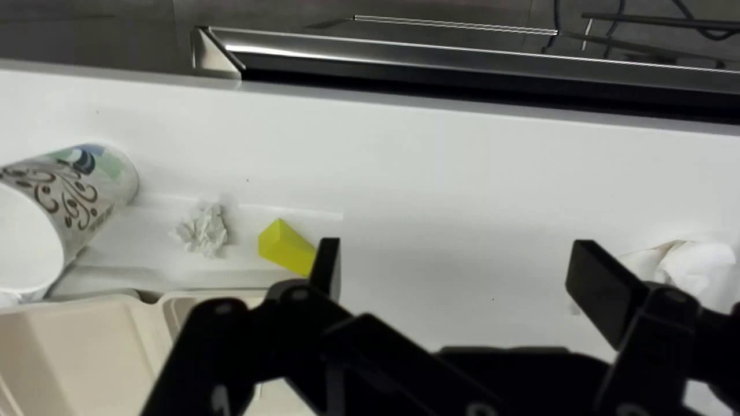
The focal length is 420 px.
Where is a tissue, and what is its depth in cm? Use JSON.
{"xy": [199, 231], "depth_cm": 37.3}
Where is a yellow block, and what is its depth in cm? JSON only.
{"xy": [286, 249], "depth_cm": 37.2}
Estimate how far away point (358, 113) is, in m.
0.34
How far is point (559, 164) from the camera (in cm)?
34.5
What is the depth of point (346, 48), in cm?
36.1
